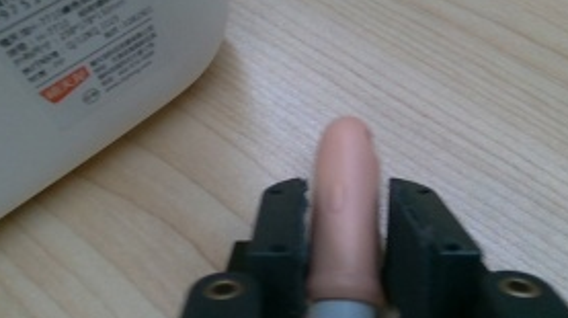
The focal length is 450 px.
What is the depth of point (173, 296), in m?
0.107
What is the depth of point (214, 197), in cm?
11.8
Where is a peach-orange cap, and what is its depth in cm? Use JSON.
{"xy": [343, 257], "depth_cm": 8.5}
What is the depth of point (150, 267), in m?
0.110
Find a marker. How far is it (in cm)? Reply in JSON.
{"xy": [343, 290], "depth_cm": 8.2}
